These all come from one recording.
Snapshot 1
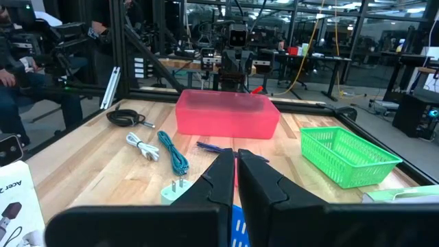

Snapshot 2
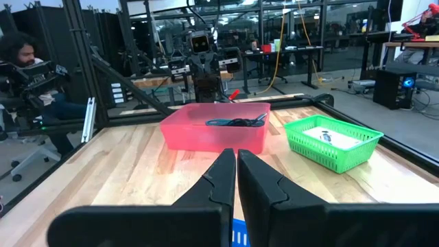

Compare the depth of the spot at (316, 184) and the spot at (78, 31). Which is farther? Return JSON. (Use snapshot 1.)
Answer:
{"estimate": "spot at (78, 31)"}
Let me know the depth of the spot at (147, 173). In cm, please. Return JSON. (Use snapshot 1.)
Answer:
{"estimate_cm": 39}
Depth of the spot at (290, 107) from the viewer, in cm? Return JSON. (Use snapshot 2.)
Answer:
{"estimate_cm": 78}
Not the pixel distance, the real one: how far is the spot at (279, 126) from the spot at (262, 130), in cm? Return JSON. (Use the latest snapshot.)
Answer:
{"estimate_cm": 19}
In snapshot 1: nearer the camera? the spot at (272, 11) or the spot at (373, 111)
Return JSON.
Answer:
{"estimate": "spot at (373, 111)"}
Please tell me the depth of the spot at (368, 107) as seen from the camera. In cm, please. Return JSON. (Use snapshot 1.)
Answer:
{"estimate_cm": 362}
